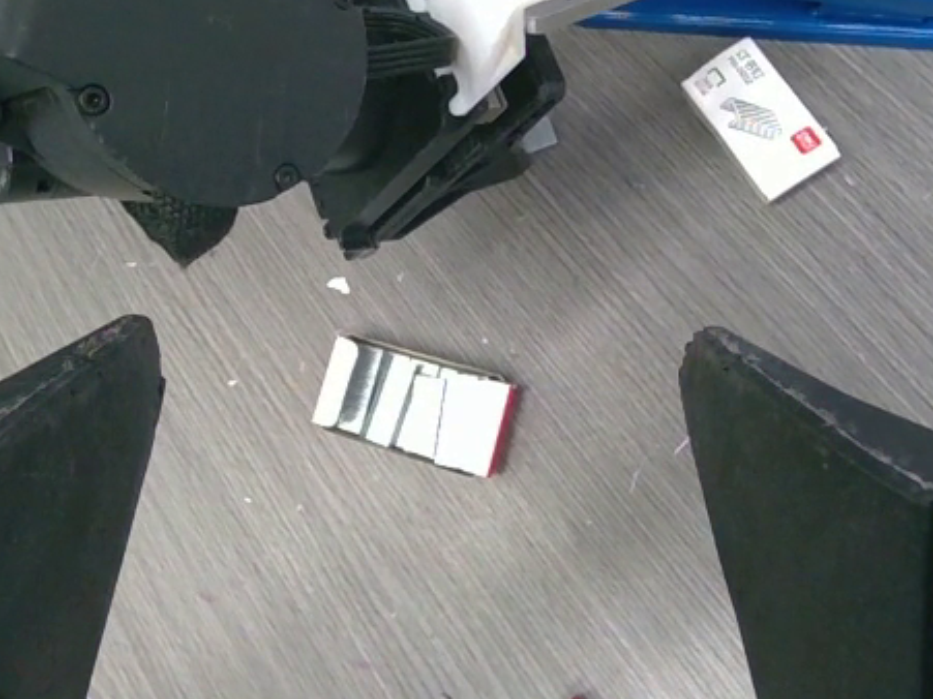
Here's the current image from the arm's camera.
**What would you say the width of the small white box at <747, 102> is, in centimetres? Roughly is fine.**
Approximately 3 cm.

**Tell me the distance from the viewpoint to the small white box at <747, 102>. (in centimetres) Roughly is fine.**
Around 33 cm.

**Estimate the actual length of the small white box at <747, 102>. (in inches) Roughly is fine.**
I'd say 2 in.

